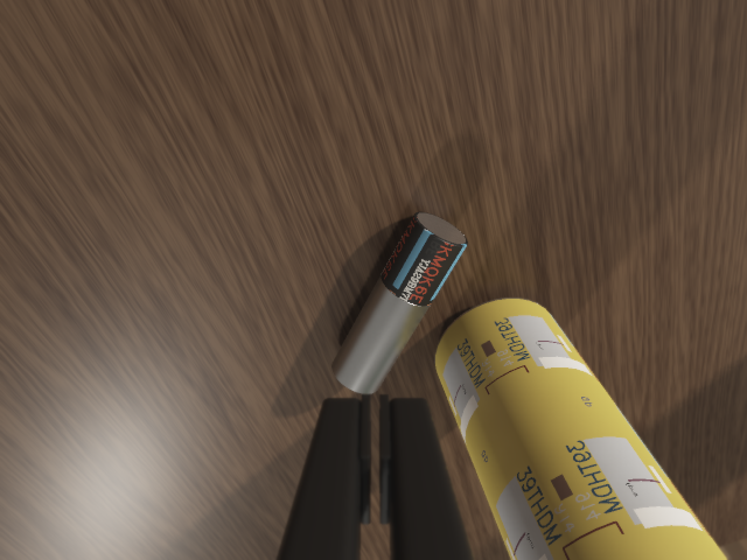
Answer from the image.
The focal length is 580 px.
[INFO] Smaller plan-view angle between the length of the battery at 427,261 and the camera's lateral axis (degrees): 64
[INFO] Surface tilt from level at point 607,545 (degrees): 90
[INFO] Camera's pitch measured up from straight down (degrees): 35
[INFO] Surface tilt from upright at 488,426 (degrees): 0
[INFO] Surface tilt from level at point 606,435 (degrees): 90
